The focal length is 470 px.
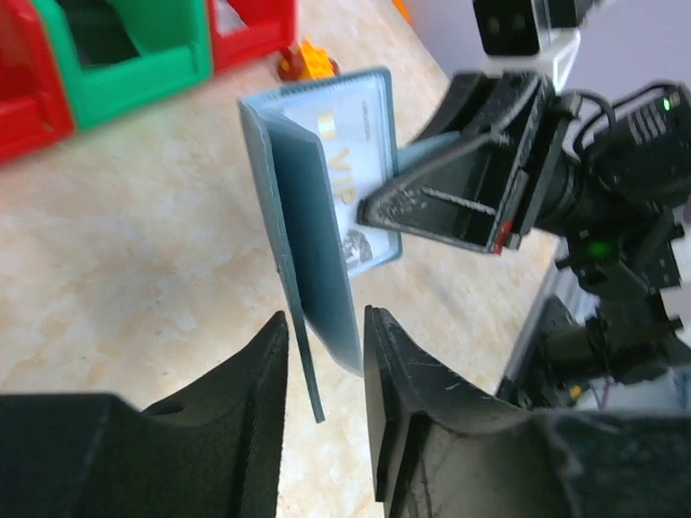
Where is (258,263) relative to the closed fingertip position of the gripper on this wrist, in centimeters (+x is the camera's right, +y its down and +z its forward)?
(-6.2, -1.6, 20.5)

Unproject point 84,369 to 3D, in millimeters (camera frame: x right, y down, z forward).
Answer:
(-145, 62, 254)

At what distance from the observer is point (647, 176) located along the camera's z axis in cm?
28.5

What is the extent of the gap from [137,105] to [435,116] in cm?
19.6

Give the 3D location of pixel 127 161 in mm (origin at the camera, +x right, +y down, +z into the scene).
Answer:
(-151, -68, 319)

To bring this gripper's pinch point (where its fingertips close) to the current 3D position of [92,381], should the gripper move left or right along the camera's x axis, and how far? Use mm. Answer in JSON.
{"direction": "left", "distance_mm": 137}

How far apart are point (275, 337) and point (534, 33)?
0.781 feet

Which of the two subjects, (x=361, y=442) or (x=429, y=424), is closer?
(x=429, y=424)

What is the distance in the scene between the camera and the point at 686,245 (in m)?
0.322

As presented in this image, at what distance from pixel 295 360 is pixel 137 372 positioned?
112 millimetres

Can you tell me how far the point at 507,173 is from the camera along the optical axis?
0.837 ft

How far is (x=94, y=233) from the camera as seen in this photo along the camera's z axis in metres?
0.286

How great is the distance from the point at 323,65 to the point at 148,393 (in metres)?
0.341

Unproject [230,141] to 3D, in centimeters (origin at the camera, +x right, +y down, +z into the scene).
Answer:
(-9.5, -9.7, 38.3)

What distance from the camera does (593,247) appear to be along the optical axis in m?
0.343

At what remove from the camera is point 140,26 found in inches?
13.80

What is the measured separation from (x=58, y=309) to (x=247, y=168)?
0.182 m

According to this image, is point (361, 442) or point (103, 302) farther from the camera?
point (361, 442)

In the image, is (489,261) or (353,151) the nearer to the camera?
(353,151)

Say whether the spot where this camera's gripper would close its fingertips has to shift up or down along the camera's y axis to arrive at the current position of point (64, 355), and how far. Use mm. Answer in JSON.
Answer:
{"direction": "down", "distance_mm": 34}

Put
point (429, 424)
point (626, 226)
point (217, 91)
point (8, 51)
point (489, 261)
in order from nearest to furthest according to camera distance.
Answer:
point (429, 424) → point (8, 51) → point (626, 226) → point (217, 91) → point (489, 261)

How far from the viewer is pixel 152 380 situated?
0.274 metres

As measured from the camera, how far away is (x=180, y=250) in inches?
12.51

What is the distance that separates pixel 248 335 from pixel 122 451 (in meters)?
0.296

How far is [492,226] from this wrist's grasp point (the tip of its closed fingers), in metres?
0.143

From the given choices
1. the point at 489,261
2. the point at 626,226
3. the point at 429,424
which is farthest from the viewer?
the point at 489,261

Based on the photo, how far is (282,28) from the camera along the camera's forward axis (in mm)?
421
